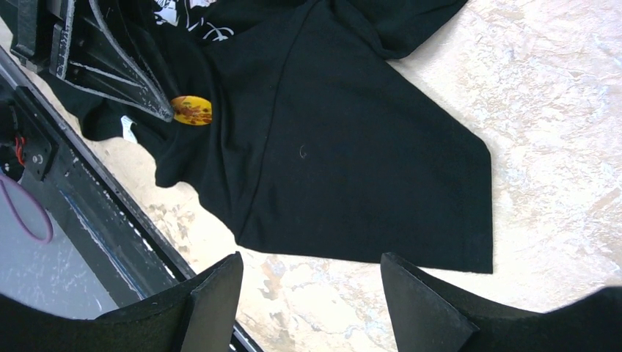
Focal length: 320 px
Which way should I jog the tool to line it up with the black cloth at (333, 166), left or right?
Right
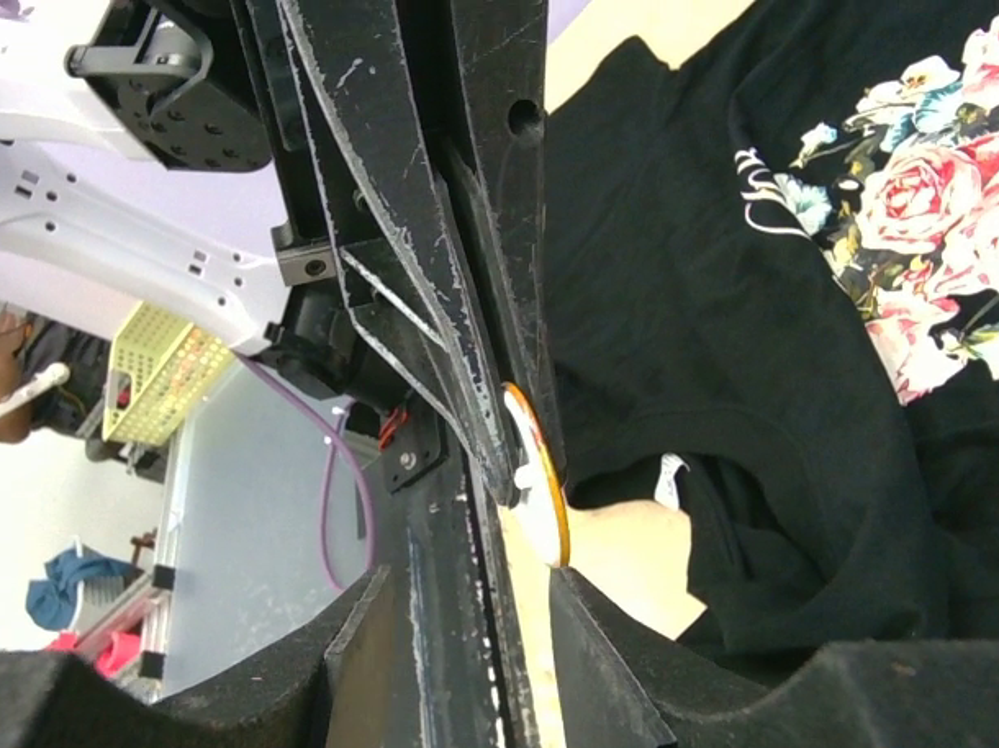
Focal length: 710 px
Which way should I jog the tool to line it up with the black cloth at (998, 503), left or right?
Right
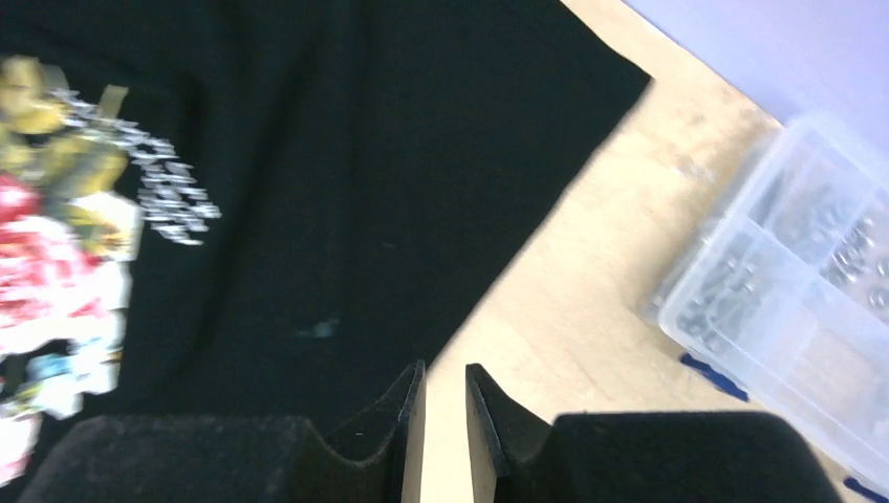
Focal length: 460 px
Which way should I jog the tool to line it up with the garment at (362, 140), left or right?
Left
